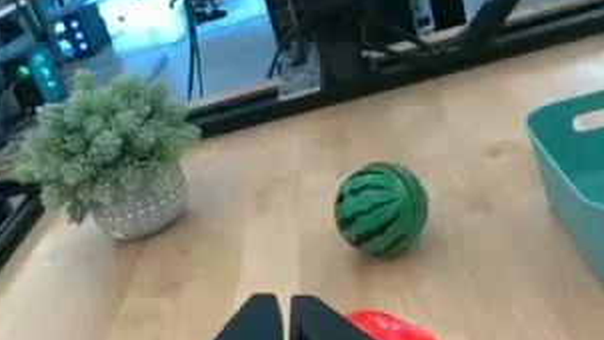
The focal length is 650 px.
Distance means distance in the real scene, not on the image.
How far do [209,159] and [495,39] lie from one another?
343 mm

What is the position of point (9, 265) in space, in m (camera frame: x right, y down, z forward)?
(-0.288, 0.093, 0.602)

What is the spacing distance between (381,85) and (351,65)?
4.2 centimetres

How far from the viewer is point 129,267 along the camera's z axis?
53.6 cm

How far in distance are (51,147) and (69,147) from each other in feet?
0.059

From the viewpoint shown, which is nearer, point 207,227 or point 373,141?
point 207,227

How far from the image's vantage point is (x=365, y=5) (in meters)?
0.731

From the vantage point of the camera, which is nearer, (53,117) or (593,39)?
(53,117)

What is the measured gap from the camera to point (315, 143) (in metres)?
0.673

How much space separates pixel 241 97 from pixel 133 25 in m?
4.379

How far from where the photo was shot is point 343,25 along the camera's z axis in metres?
0.746

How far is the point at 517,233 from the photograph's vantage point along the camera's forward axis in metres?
0.440

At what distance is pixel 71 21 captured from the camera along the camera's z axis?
4812 millimetres

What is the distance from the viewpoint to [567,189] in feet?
1.213

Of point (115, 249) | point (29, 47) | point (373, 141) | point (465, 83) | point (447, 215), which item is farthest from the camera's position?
point (29, 47)

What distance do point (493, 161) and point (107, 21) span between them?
4.783 meters

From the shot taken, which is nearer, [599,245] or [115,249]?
[599,245]

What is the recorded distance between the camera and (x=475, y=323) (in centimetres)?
37.0

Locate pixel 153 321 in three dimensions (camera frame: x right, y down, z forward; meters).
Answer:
(-0.108, 0.109, 0.454)

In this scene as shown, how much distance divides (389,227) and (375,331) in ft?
0.411

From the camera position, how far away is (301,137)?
27.57 inches

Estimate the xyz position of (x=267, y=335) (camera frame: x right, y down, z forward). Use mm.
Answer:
(-5, 23, 88)

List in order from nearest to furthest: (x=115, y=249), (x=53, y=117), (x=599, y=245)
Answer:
(x=599, y=245)
(x=53, y=117)
(x=115, y=249)
